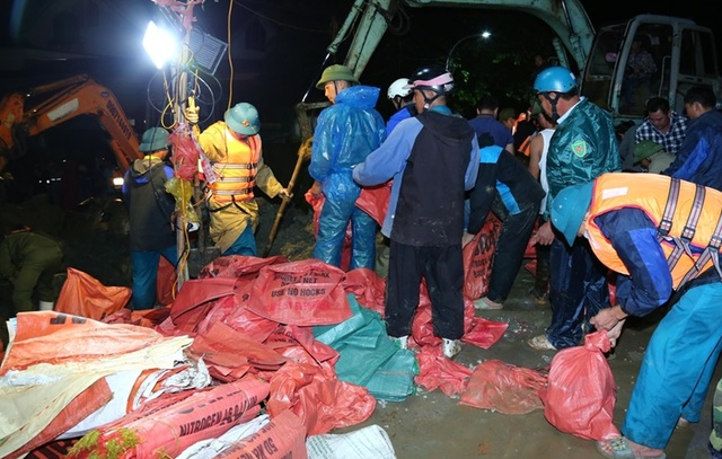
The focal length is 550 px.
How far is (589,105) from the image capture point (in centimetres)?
405

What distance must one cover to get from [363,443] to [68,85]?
6.09 m

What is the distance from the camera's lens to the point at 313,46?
16469mm

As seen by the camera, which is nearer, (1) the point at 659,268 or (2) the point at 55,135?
(1) the point at 659,268

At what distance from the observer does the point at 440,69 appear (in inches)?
149

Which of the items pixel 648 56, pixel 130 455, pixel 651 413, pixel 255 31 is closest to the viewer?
pixel 130 455

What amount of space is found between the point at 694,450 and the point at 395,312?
6.48 ft

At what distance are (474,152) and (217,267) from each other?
7.24ft

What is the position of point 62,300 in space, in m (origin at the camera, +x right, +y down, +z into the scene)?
(-2.37, 0.56, 4.40)

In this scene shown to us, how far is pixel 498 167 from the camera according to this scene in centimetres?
467

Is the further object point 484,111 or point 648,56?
point 648,56

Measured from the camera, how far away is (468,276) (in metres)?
5.02

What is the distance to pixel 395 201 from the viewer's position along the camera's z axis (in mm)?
3896

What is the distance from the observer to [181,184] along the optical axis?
13.7 feet

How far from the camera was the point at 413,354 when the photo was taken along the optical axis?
3.99m

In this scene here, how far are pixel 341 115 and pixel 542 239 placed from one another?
196 cm

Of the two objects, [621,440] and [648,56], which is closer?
[621,440]

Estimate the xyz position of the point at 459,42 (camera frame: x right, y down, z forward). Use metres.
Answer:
(2.16, -4.11, 12.16)

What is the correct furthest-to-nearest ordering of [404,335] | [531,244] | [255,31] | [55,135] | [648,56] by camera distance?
[255,31], [55,135], [648,56], [531,244], [404,335]

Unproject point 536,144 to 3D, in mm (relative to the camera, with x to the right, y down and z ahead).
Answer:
(1531, -738, 4840)

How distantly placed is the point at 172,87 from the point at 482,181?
256 cm

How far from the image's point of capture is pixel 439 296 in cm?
399

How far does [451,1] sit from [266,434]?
660 cm
